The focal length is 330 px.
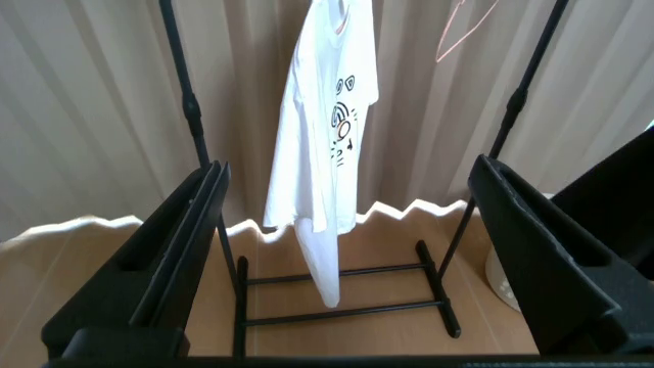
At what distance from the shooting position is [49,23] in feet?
2.850

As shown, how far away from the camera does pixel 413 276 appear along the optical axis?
1.341 meters

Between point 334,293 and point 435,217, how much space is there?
88.5 centimetres

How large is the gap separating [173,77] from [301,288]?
2.833 feet

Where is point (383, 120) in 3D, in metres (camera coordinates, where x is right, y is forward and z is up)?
(0.218, 1.214, 0.230)

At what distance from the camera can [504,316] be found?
123.4 cm

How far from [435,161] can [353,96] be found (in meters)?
0.778

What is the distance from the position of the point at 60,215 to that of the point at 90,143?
0.438 m

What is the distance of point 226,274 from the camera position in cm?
133.9

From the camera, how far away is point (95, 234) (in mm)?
1472

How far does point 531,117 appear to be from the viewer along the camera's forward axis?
50.10 inches

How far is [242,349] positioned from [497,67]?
4.173ft

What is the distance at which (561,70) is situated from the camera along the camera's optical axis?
3.770 ft

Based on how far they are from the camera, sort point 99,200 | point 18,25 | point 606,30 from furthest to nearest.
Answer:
point 99,200 → point 606,30 → point 18,25

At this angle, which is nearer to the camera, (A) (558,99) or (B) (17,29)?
(B) (17,29)

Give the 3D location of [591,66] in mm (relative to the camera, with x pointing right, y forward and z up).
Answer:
(937, 1159, 407)

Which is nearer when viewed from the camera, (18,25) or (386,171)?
(18,25)

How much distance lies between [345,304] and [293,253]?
11.96 inches

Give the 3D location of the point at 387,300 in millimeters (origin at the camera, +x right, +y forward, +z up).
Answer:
(244, 1266, -441)

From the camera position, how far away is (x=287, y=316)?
121.5 cm

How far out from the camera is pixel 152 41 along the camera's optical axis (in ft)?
3.058

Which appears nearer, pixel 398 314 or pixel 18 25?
pixel 18 25

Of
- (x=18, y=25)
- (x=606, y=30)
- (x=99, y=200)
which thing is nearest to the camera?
(x=18, y=25)
